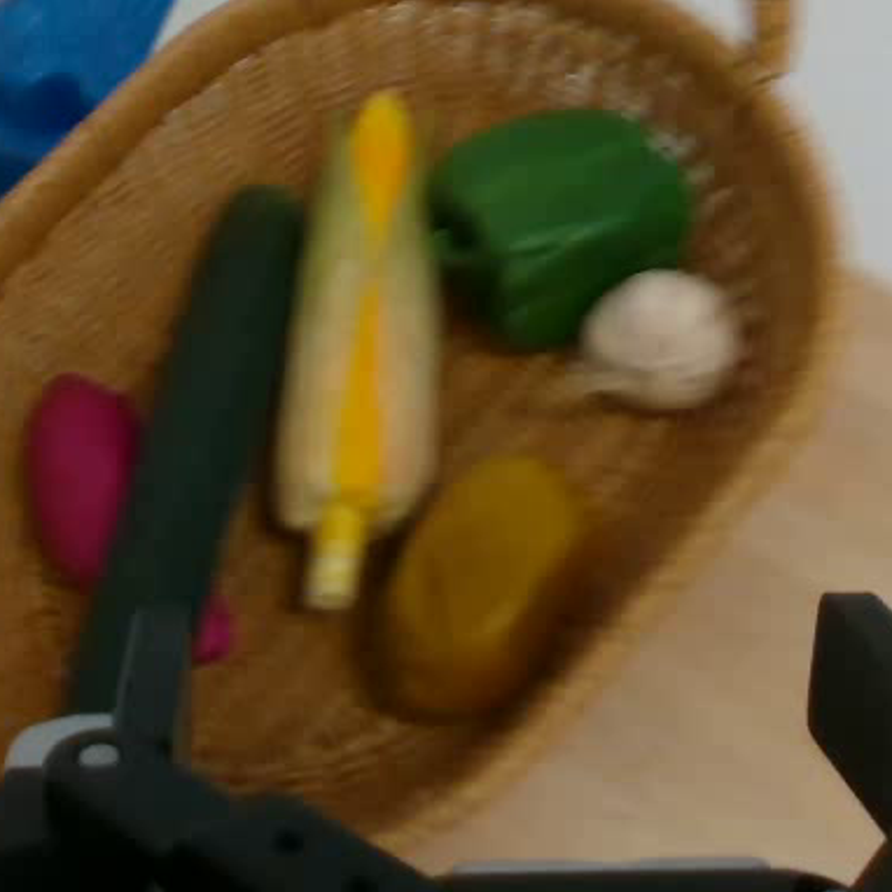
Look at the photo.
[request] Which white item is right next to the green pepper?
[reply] the garlic bulb
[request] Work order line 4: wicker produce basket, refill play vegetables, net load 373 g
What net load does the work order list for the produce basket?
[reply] The work order lists a net load of 373 g.
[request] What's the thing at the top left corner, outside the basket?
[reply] It's something bright blue, only partly in view, and I can't tell exactly what it is.
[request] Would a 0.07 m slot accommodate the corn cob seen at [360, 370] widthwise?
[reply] yes
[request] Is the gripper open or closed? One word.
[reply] Open
